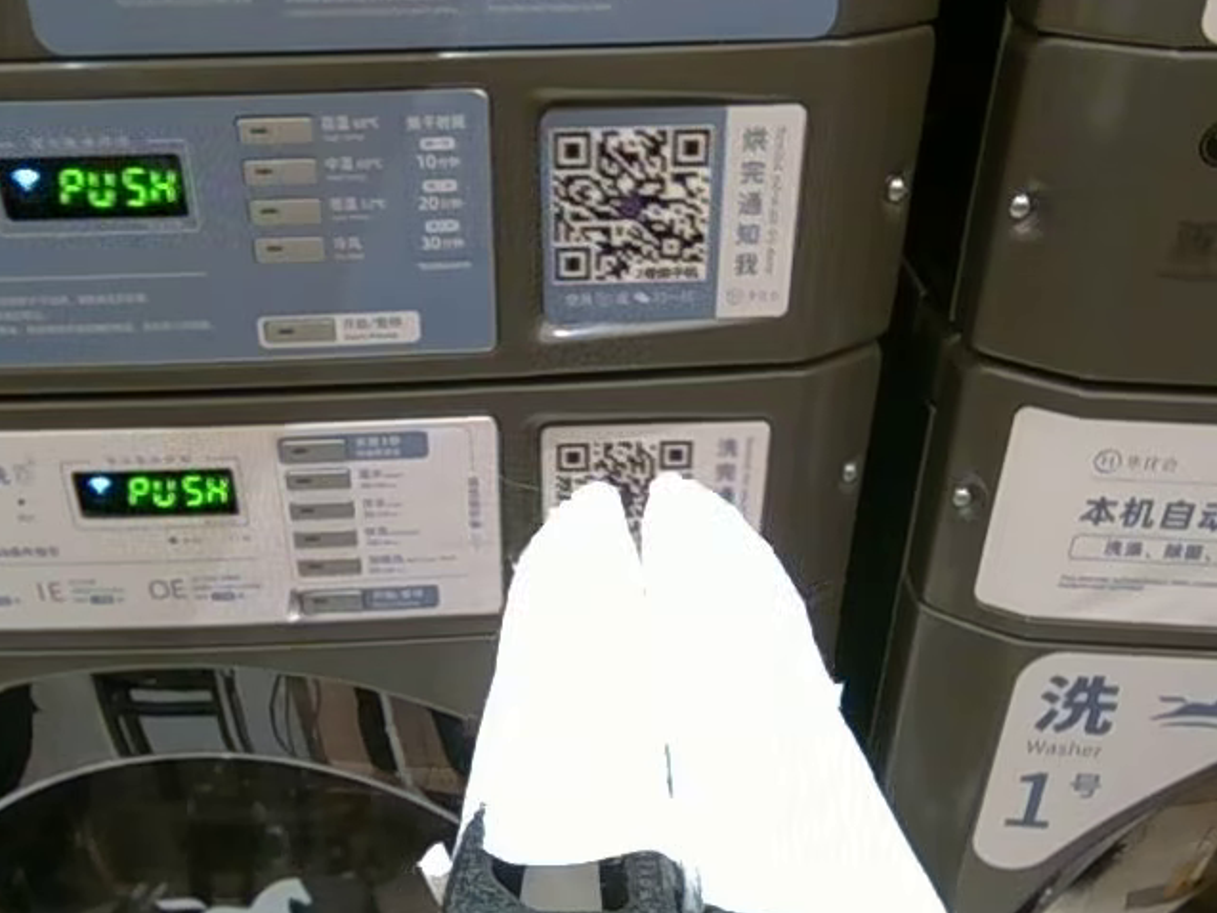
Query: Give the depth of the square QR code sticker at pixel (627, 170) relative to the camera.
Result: About 476 mm
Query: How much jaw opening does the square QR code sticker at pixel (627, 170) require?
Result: About 65 mm
